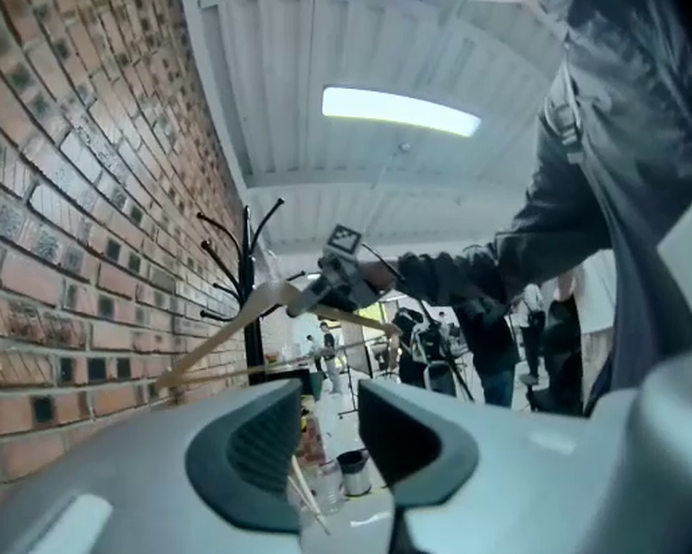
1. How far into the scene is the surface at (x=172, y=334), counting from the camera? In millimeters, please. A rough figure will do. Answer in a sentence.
The image puts the surface at (x=172, y=334) at a depth of 458 millimeters.
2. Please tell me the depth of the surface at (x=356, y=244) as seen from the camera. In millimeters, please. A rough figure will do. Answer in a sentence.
Relative to the camera, the surface at (x=356, y=244) sits at a depth of 350 millimeters.
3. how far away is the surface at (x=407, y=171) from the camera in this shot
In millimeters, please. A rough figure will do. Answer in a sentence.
From the lens, the surface at (x=407, y=171) is about 2324 millimeters away.
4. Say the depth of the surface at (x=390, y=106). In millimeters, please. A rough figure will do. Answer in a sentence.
In this image, the depth of the surface at (x=390, y=106) is roughly 1106 millimeters.
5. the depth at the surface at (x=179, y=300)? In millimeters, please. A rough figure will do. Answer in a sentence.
The estimated depth of the surface at (x=179, y=300) from the camera is 524 millimeters.
